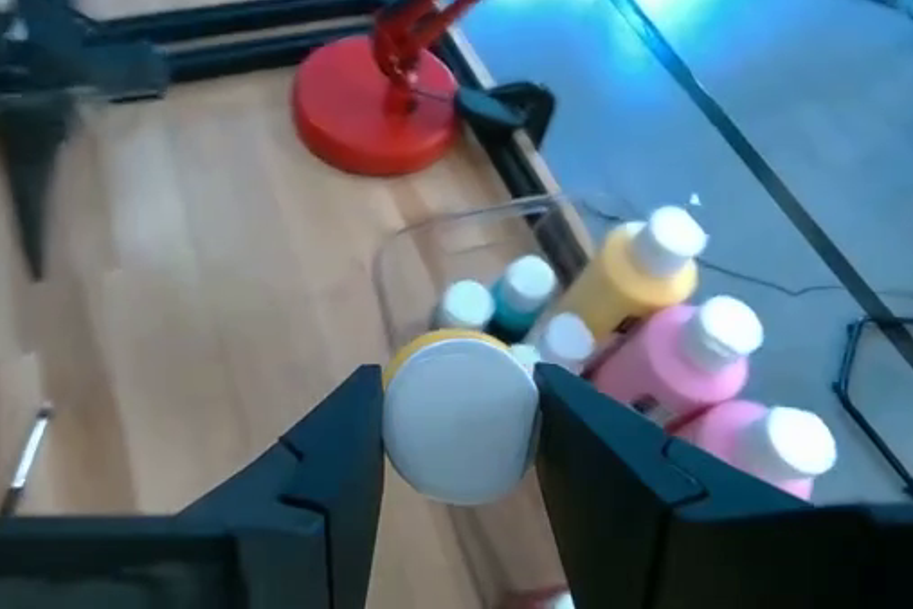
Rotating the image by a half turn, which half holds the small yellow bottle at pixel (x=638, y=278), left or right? left
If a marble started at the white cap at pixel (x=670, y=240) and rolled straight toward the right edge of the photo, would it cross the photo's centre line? no
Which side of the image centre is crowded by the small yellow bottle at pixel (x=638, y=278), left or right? right
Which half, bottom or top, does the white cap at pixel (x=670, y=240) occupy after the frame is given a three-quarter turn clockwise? top
